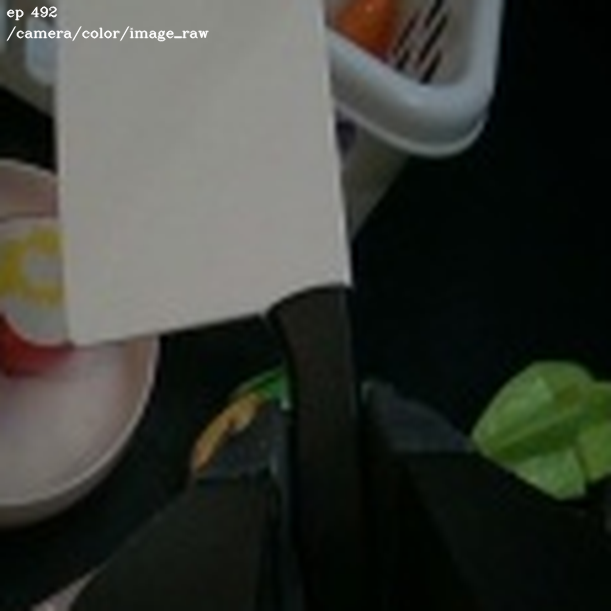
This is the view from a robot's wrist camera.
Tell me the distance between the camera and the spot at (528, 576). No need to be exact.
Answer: Looks like 9 centimeters.
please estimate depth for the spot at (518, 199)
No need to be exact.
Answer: Roughly 49 centimeters.
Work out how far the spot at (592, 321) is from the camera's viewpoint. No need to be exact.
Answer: Estimated at 46 centimeters.
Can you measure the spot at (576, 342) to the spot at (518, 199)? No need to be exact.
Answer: About 8 centimeters, straight-line.
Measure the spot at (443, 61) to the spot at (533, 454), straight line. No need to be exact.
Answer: My estimate is 13 centimeters.
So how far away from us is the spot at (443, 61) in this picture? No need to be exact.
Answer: Looks like 36 centimeters.
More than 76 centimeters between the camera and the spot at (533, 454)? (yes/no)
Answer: no
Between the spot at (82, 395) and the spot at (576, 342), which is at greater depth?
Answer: Farther: the spot at (576, 342)
